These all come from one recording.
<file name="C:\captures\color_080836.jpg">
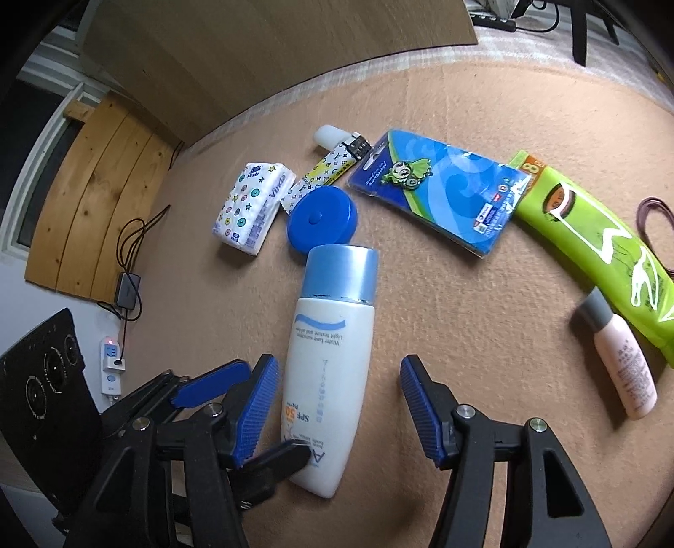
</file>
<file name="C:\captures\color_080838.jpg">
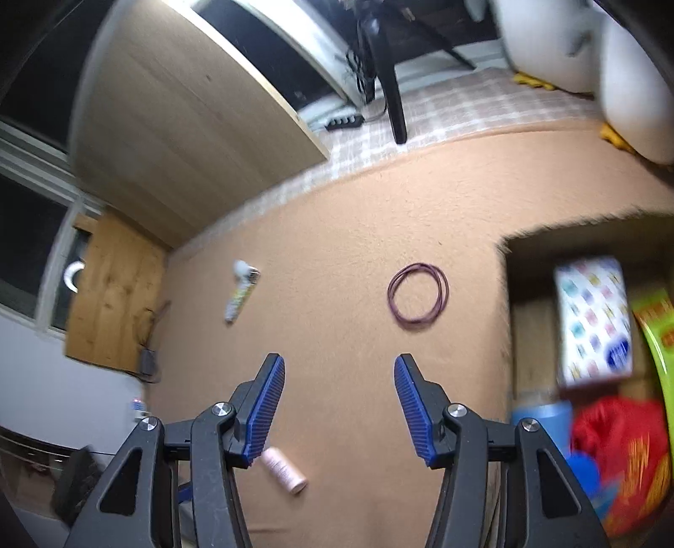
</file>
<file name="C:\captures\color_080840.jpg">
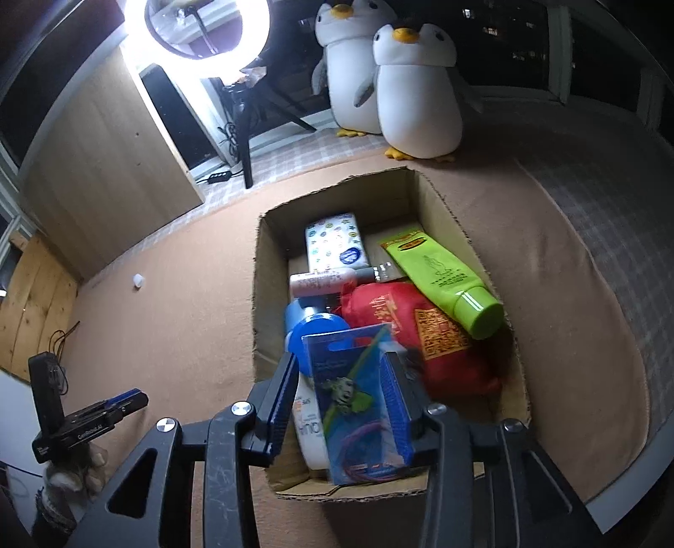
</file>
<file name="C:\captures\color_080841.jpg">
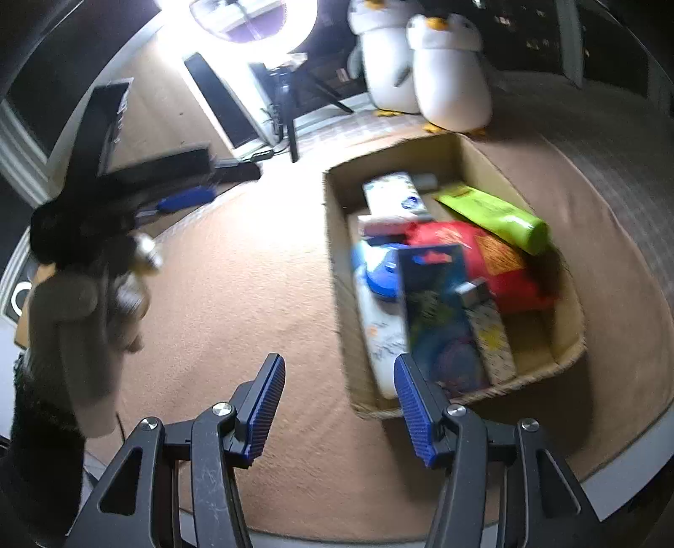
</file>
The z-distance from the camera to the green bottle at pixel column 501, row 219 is 174 millimetres.
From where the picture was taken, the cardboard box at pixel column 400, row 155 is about 274 millimetres away.
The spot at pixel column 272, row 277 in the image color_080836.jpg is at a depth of 199 millimetres.
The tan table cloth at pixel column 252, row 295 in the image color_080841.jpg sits 327 millimetres from the camera.
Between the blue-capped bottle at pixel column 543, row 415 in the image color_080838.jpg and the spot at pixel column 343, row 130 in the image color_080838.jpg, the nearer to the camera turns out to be the blue-capped bottle at pixel column 543, row 415 in the image color_080838.jpg.
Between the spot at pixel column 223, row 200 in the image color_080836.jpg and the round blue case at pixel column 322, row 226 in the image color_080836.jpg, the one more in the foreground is the round blue case at pixel column 322, row 226 in the image color_080836.jpg.
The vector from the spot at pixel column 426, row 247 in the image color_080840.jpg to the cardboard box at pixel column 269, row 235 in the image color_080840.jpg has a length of 163 millimetres.
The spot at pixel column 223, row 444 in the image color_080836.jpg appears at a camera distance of 64 millimetres.
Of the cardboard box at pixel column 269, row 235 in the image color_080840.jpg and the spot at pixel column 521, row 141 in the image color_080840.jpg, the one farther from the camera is the spot at pixel column 521, row 141 in the image color_080840.jpg.
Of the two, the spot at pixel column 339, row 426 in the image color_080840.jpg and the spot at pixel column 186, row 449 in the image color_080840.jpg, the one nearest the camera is the spot at pixel column 186, row 449 in the image color_080840.jpg.
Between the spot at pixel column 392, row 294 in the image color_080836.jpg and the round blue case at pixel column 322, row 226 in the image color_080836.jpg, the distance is 65 millimetres.
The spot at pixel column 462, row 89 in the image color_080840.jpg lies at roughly 242 millimetres from the camera.
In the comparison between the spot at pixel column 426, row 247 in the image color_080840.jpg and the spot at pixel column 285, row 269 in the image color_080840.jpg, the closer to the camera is the spot at pixel column 426, row 247 in the image color_080840.jpg.
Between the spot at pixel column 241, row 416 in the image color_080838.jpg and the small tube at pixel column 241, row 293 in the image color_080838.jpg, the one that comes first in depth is the spot at pixel column 241, row 416 in the image color_080838.jpg.
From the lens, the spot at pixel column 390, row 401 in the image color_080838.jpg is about 201 millimetres away.
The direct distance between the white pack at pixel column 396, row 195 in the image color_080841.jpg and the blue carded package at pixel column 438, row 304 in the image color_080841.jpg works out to 147 millimetres.
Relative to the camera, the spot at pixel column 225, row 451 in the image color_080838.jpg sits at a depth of 61 millimetres.
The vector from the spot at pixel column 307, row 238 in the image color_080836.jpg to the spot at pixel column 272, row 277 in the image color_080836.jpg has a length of 46 millimetres.
